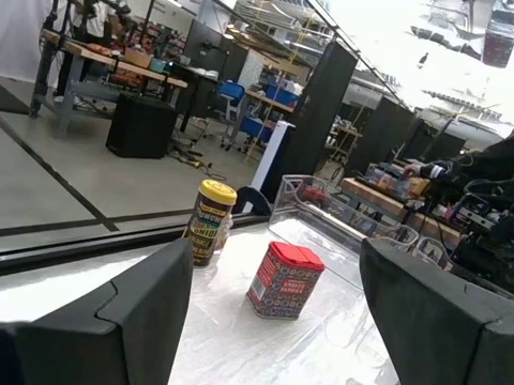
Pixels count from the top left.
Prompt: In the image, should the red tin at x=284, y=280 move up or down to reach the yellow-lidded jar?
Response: up

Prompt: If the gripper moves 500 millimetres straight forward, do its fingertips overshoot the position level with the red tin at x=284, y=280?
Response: yes

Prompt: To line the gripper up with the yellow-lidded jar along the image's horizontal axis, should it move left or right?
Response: left

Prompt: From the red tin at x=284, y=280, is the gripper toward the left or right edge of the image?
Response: left

